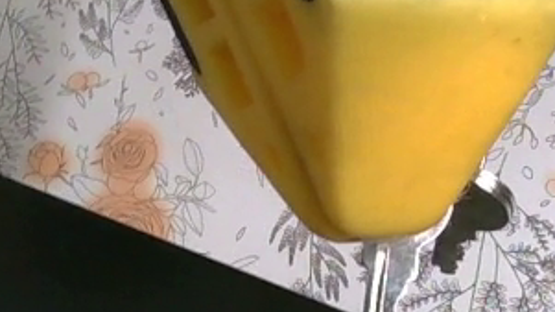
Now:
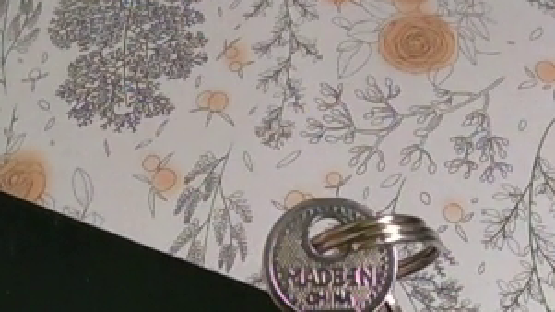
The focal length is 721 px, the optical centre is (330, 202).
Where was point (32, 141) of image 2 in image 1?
[142, 111]
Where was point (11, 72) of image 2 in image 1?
[119, 43]
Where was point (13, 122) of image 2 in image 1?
[123, 93]
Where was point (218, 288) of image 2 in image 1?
moved
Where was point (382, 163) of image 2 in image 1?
hidden
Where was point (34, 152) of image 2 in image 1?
[144, 122]
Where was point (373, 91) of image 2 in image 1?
hidden
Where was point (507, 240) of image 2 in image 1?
out of view
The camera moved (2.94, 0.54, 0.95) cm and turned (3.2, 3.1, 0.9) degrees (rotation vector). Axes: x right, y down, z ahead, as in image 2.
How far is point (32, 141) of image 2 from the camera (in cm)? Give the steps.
In image 1: (142, 111)
Lens distortion: small
Corrected for the turn = (142, 111) rotated by (-3.2, -3.1, -0.9) degrees = (100, 154)
Disparity in x = 100 − 32 = 68 px
Pixels from centre = 100 − 330 = -230 px
Depth = (focal length × move right − pixels from centre × move ahead) / disparity = (721 × 2.94 − (-230) × 0.95) / 68 = (2119.74 − (-218.5)) / 68 = 2338.24 / 68 = 34.4 cm
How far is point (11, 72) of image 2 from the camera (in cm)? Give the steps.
In image 1: (119, 43)
Lens distortion: small
Corrected for the turn = (119, 43) rotated by (-3.2, -3.1, -0.9) degrees = (76, 86)
Disparity in x = 76 − 11 = 65 px
Pixels from centre = 76 − 330 = -254 px
Depth = (focal length × move right − pixels from centre × move ahead) / disparity = (721 × 2.94 − (-254) × 0.95) / 65 = (2119.74 − (-241.3)) / 65 = 2361.04 / 65 = 36.3 cm
